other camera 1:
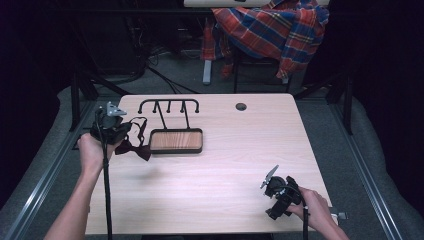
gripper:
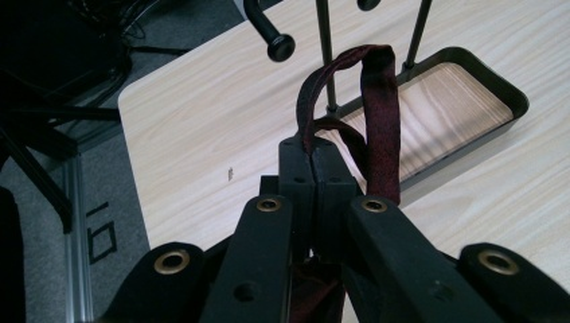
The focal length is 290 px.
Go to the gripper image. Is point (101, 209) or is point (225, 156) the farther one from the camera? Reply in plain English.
Farther: point (101, 209)
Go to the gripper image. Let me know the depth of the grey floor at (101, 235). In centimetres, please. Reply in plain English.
I'd estimate 104.8 cm.
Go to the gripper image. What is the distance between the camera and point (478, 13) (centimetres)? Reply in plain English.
Approximately 34.2 cm.
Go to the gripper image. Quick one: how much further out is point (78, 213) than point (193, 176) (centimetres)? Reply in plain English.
77.5 cm farther.
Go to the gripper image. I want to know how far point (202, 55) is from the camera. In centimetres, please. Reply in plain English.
The depth is 42.0 cm.
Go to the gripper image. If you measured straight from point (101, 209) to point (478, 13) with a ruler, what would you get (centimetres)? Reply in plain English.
About 124.6 cm.
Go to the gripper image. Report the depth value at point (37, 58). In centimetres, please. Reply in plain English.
Approximately 112.5 cm.
